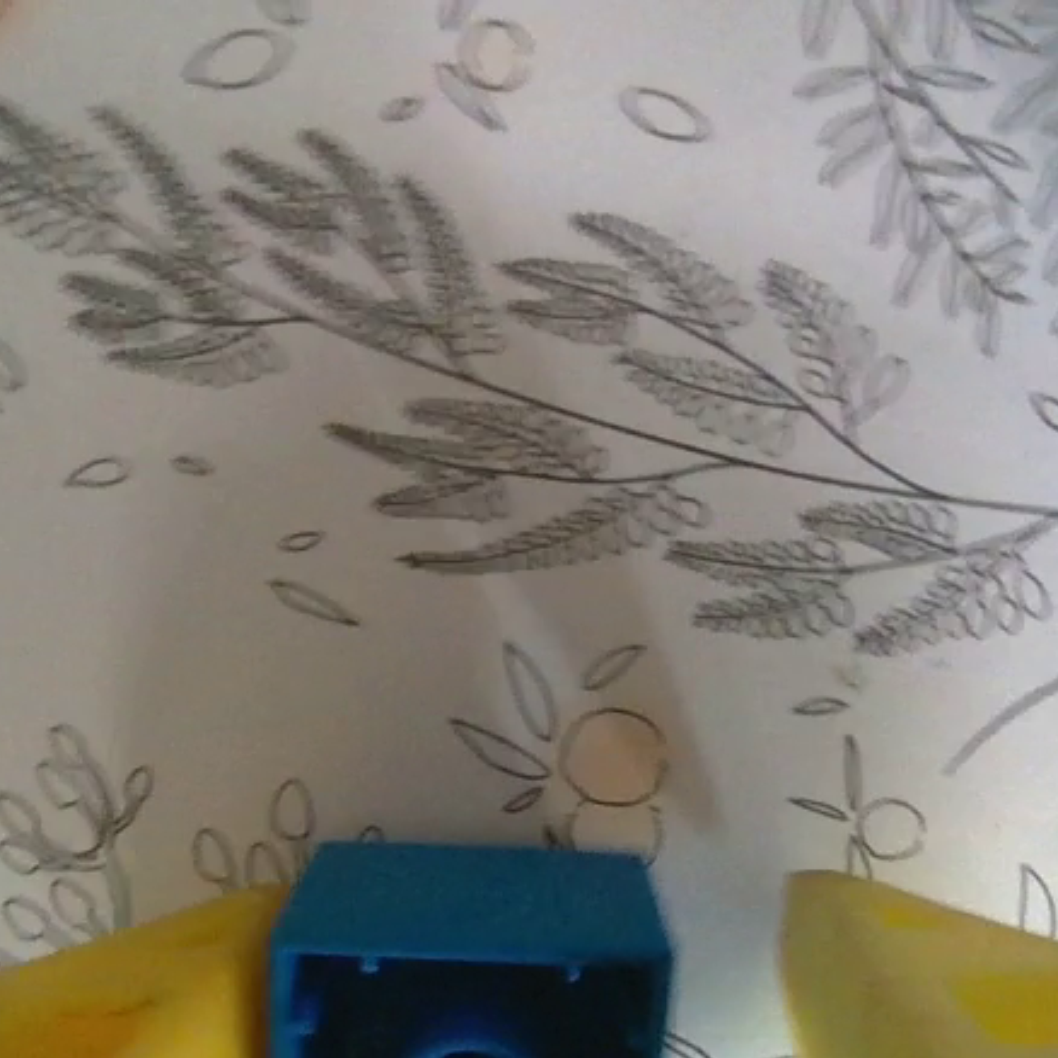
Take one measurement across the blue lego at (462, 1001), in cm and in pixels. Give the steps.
Real span ≈ 3.2 cm
Opposite edges: (269, 1001), (667, 1001)
Span in the image = 667 - 269 = 398 px
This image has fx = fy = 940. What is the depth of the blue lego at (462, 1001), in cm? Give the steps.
Distance = focal length × real span / span in the image = 940 × 3.2 / 398 = 7.6 cm
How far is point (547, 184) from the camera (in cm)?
8.8
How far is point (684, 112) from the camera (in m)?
0.087
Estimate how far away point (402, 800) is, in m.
0.095
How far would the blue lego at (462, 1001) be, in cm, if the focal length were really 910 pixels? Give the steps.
Distance = focal length × real span / span in the image = 910 × 3.2 / 398 = 7.3 cm
